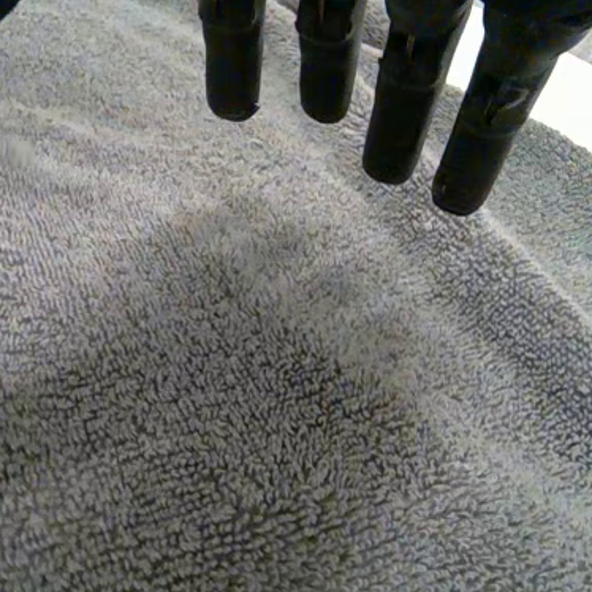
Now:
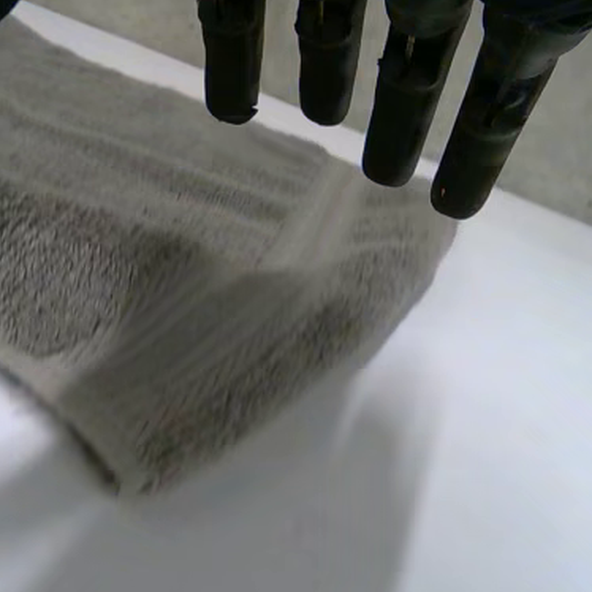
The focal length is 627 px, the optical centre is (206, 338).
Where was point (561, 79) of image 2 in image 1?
out of view
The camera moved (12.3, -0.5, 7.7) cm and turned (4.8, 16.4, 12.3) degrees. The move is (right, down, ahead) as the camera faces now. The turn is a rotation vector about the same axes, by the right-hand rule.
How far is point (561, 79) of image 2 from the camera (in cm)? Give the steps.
Same point in image 1: out of view, so can't triangulate
Depth ~ 55.5 cm
